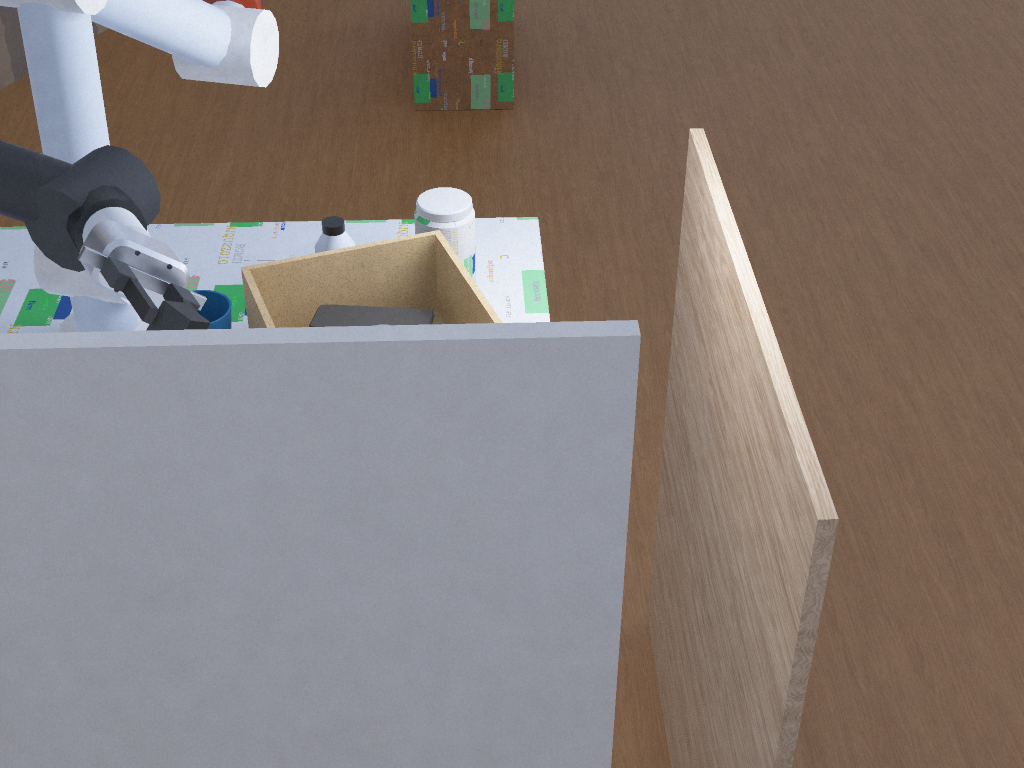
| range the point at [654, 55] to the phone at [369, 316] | 3.27 meters |
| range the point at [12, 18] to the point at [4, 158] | 3.46 meters |
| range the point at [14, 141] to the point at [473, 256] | 2.83 meters |
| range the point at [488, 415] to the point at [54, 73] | 0.80 meters |
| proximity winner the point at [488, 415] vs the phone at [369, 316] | the point at [488, 415] |
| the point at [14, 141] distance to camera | 4.22 meters |
